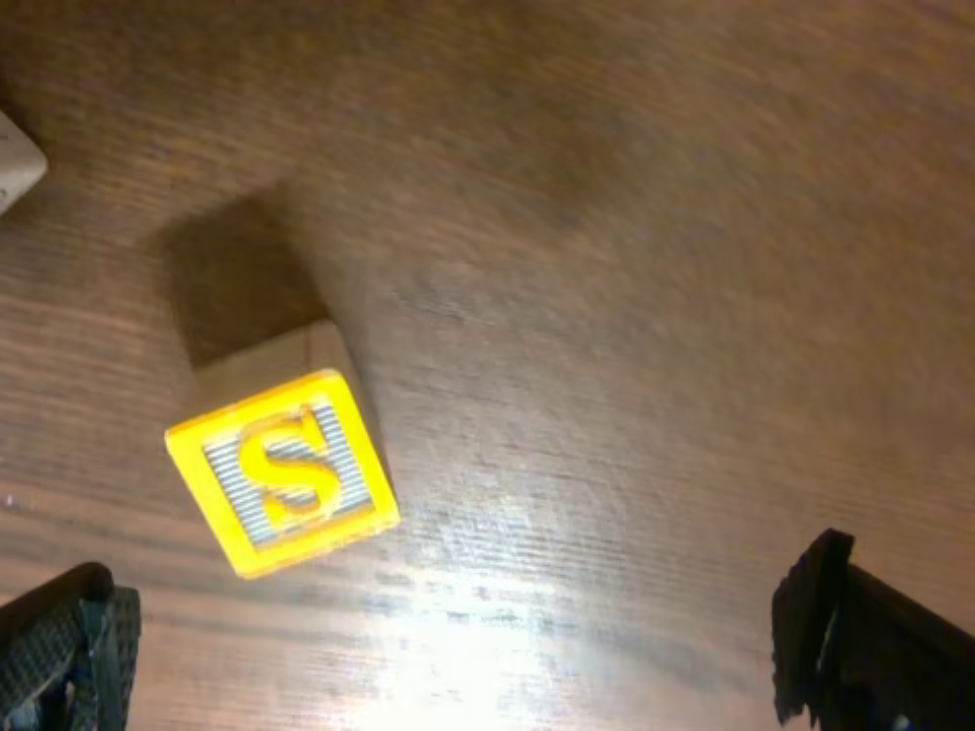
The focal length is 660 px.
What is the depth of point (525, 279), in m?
0.145
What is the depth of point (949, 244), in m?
0.161
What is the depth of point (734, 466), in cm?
17.0
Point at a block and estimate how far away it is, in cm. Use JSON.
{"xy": [275, 455], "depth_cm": 11.3}
